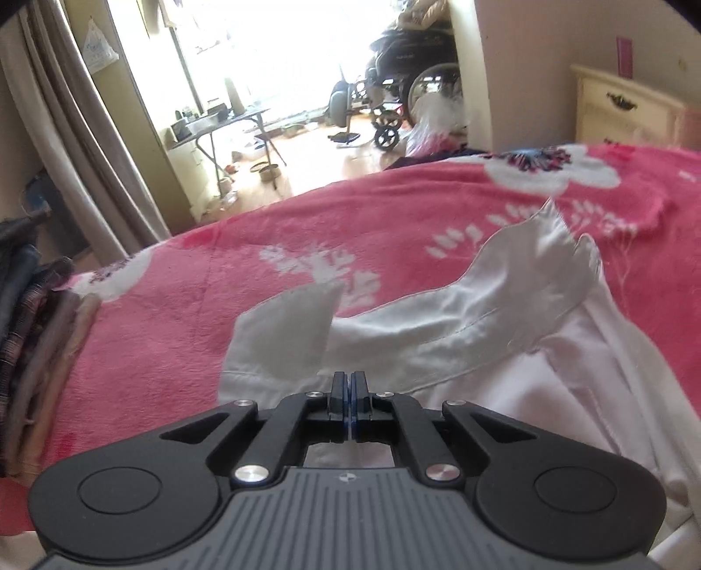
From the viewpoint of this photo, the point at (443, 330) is nineteen centimetres away.
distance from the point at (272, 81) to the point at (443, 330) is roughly two hundred seventy-three centimetres
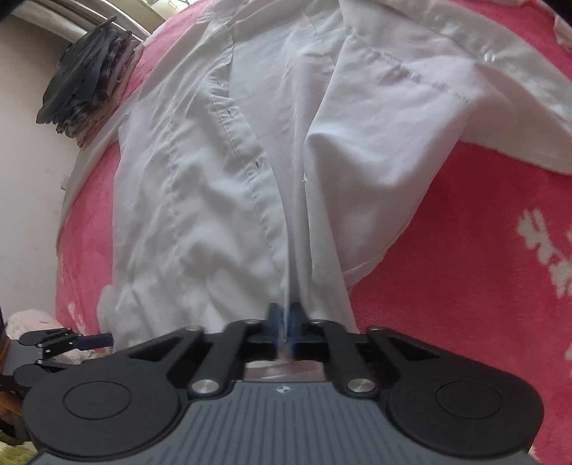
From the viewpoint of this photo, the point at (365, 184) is fifteen centimetres away.
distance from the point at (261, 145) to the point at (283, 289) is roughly twelve centimetres
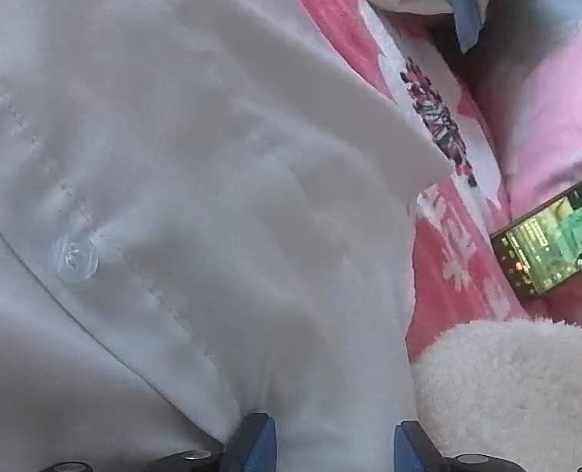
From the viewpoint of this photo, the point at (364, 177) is twenty-four centimetres away.
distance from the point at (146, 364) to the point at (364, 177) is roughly fourteen centimetres
